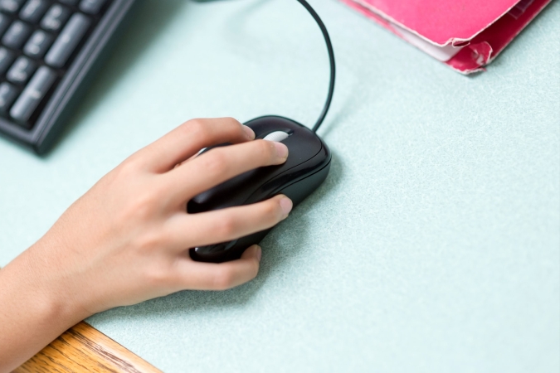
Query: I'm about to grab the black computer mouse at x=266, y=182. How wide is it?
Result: 54 mm
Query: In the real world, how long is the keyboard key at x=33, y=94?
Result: 37 mm
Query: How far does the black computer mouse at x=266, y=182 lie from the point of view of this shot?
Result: 373 mm
